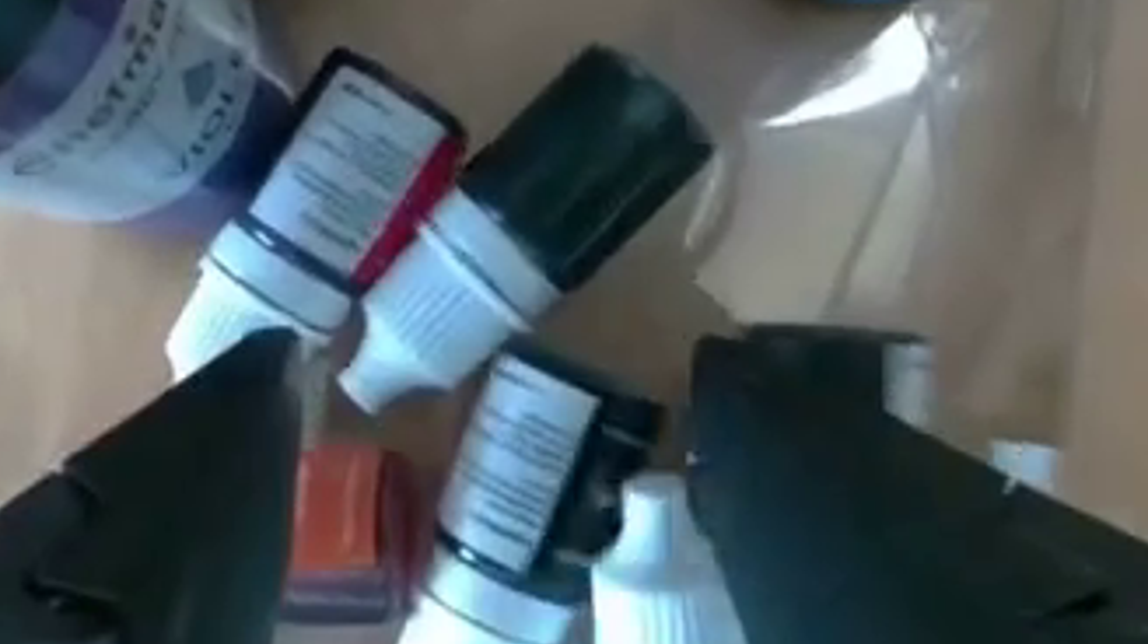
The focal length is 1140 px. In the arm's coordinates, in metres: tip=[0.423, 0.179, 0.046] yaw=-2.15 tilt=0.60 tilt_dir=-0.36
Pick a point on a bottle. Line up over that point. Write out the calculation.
Bottle: pixel (582, 169)
Going straight down, the gripper lands at: (526, 400)
Error right in the picture ≈ 0.007 m
Error up in the picture ≈ 0.025 m
Picture right, in the arm's axes = (cos(yaw), sin(yaw)) = (cos(-2.15), sin(-2.15)) = (-0.547, -0.837)
Picture up, in the arm's axes = (-sin(yaw), cos(yaw)) = (0.837, -0.547)
Move = error right · picture right + error up · picture up = 0.007 · (-0.547, -0.837) + 0.025 · (0.837, -0.547) = (0.017, -0.020) m
Goal = tip + move = (0.423, 0.179) + (0.017, -0.020) = (0.440, 0.159) m
Length of the move = √(0.017² + (-0.020)²) = 0.026 m
Lined up to begin with (within 0.02 m)? 0.026 ≥ 0.02, so no
